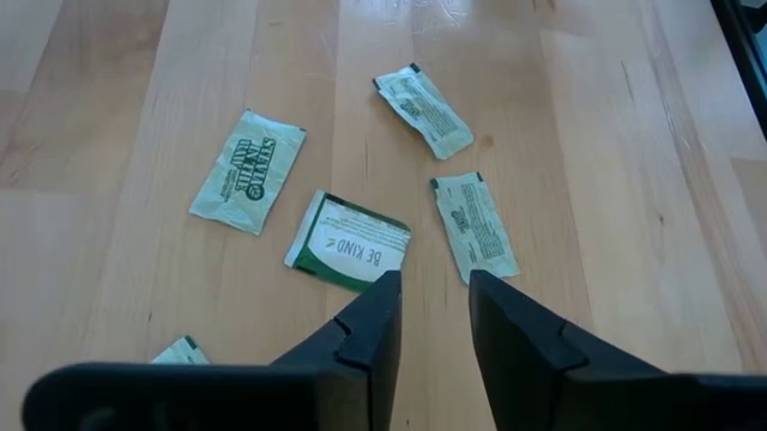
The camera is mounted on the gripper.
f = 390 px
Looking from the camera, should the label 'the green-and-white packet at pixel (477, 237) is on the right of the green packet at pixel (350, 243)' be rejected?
no
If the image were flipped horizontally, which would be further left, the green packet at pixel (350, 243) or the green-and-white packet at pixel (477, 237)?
the green-and-white packet
